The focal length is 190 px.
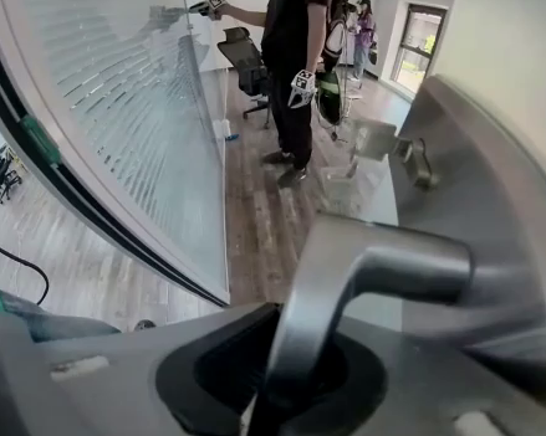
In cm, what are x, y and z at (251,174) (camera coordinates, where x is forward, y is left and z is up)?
(149.2, 17.2, 35.1)

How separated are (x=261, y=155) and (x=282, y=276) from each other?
1.039 meters

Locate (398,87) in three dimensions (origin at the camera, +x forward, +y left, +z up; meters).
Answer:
(2.724, -2.411, 2.497)

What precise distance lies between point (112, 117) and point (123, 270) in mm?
1128

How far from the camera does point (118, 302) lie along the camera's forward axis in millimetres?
934

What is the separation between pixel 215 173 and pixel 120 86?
3.135 ft

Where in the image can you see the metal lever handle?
(376, 262)

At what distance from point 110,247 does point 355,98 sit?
331.4 cm

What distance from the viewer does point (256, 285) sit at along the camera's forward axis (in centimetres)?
108.2

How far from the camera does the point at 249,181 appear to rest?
1454 millimetres

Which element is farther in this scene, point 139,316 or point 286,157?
point 286,157

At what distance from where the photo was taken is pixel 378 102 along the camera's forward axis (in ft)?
7.663

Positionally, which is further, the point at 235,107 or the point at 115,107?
the point at 235,107

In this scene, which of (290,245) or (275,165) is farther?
(275,165)

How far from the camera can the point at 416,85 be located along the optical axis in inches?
103.22

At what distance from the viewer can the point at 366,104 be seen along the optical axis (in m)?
2.257

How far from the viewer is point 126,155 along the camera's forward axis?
0.351 meters

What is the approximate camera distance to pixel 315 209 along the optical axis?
135.5 cm
